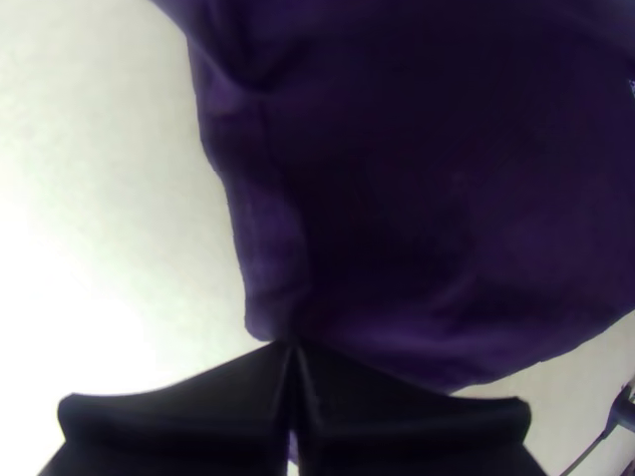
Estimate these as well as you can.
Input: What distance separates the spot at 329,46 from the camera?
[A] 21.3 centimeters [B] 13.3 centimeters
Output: [B]
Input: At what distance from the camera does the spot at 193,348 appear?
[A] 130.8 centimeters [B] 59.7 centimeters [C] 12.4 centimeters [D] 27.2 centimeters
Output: [C]
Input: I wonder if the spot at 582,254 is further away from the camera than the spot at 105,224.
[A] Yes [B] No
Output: [A]
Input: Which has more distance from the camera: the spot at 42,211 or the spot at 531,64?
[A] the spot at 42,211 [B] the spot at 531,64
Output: [B]
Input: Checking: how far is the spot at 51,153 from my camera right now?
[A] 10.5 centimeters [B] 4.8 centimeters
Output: [A]
